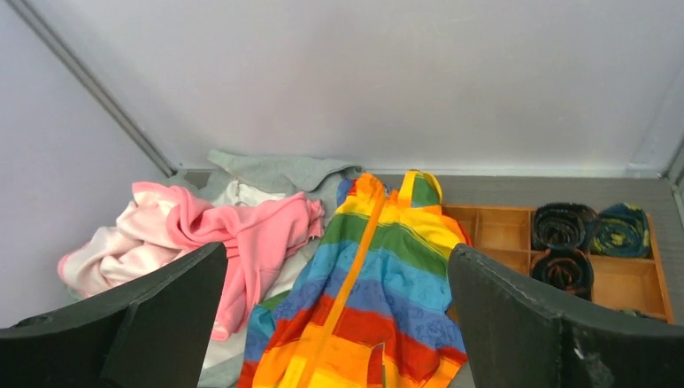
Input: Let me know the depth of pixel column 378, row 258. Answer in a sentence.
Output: It's 0.646 m away.
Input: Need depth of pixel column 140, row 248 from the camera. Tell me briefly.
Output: Depth: 0.743 m.
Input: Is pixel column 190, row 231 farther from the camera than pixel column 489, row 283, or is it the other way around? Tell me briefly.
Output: pixel column 190, row 231
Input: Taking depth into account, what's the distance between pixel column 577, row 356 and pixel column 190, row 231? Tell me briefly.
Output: roughly 0.703 m
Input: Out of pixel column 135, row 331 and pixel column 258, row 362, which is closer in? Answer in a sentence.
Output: That would be pixel column 135, row 331.
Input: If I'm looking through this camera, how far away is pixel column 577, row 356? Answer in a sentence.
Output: It's about 0.068 m away.
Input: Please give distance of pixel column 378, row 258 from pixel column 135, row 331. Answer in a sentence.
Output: My estimate is 0.577 m.
